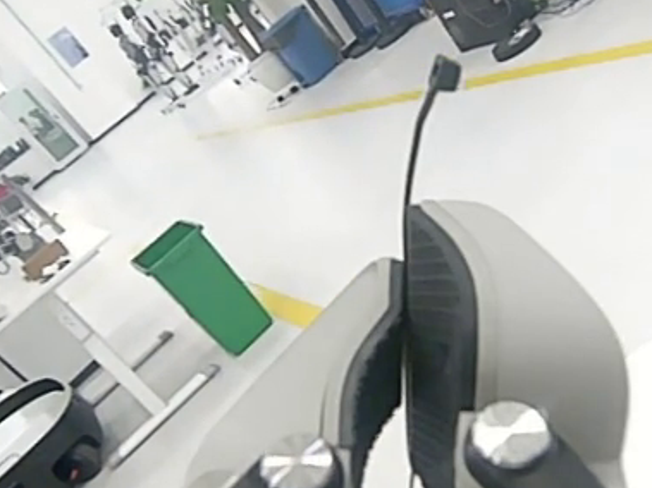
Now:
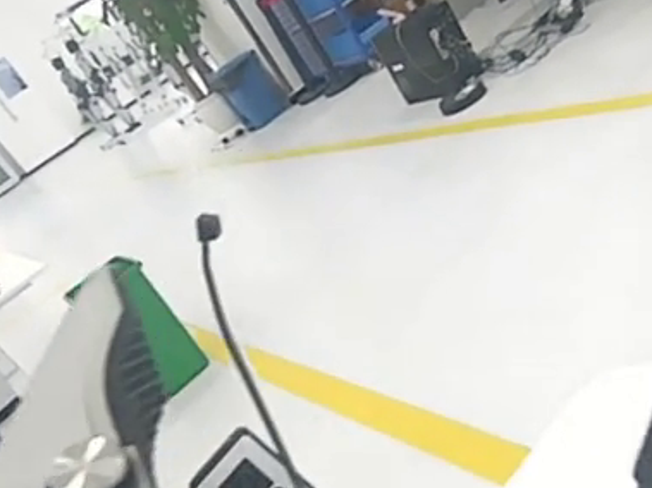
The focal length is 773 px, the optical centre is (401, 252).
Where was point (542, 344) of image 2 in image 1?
[603, 295]
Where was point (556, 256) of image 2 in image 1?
[616, 204]
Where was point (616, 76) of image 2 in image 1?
out of view
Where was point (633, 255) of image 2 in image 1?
out of view
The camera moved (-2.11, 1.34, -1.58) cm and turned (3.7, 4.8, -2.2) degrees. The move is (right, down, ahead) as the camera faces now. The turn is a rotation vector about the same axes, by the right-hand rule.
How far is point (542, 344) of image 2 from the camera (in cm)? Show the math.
Same point in image 1: (603, 295)
Lens distortion: small
With the camera's turn undone = (603, 295) rotated by (-3.7, -4.8, 2.2) degrees = (533, 351)
Shift in x = 533 - 542 = -9 px, too small to triangulate
Estimated depth ≈ 183.4 cm
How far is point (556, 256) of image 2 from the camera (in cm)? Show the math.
Same point in image 1: (616, 204)
Lens distortion: small
With the camera's turn undone = (616, 204) rotated by (-3.7, -4.8, 2.2) degrees = (548, 261)
Shift in x = 548 - 556 = -8 px, too small to triangulate
Estimated depth ≈ 213.1 cm
